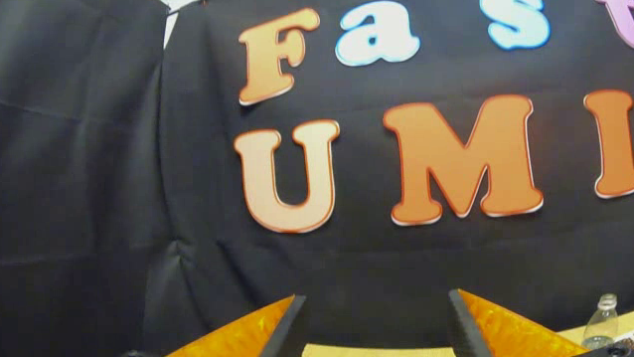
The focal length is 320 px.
(1) How far away from the viewer does point (589,9) sit? Measure in m.
Solution: About 0.470 m from the camera.
(2) Need depth of point (242,114) from the camera. Measure in m.
Solution: 0.872 m.
(3) Estimate how far point (579,296) lies from point (192,94) in the physical scene. Measure in m.
Solution: It's about 1.287 m.
(4) 0.9 m — is point (461,13) closer than that to the camera? Return a boolean.
Solution: True
(5) Hey, which is nearer the camera, point (604,325) or point (579,296)?
Solution: Should be point (604,325).
